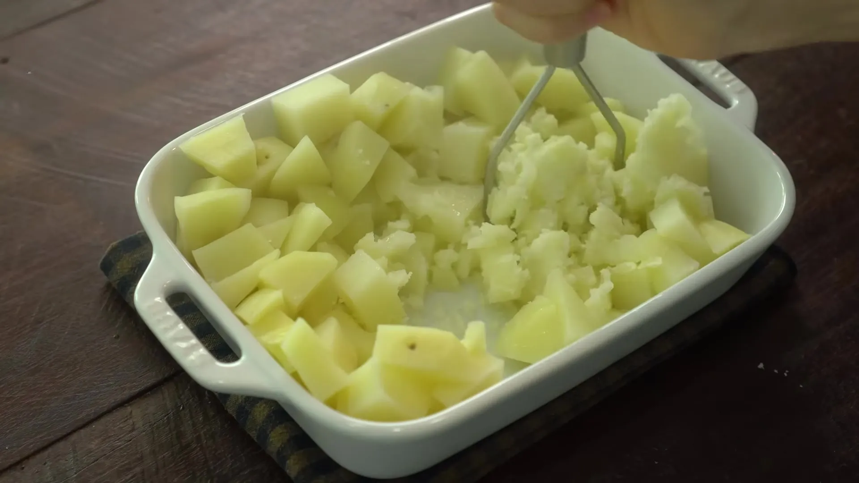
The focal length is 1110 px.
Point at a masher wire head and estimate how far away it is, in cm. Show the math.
Location: (553, 62)
Endpoints: (483, 205), (586, 34)
Size in pixels = sqrt((586 - 483)**2 + (205 - 34)**2) = 200 px
True size ~ 9.9 cm
Distance = focal length * true size / size in pixels = 1110 * 9.9 / 200 = 54.9 cm
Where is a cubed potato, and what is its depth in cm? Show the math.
Location: (423, 352)
Endpoints: (376, 338), (473, 374)
Size in pixels = sqrt((473 - 376)**2 + (374 - 338)**2) = 103 px
True size ~ 4.4 cm
Distance = focal length * true size / size in pixels = 1110 * 4.4 / 103 = 47.4 cm
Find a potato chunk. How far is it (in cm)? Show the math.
Location: (313, 110)
Endpoints: (278, 124), (349, 96)
Size in pixels = sqrt((349 - 278)**2 + (124 - 96)**2) = 76 px
True size ~ 3.9 cm
Distance = focal length * true size / size in pixels = 1110 * 3.9 / 76 = 57.0 cm
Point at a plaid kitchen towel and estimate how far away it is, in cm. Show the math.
Location: (487, 450)
Endpoints: (126, 300), (791, 279)
Size in pixels = sqrt((791 - 126)**2 + (300 - 279)**2) = 665 px
True size ~ 30.6 cm
Distance = focal length * true size / size in pixels = 1110 * 30.6 / 665 = 51.1 cm
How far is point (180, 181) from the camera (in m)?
0.550
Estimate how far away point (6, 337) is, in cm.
54.1
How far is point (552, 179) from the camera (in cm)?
56.1
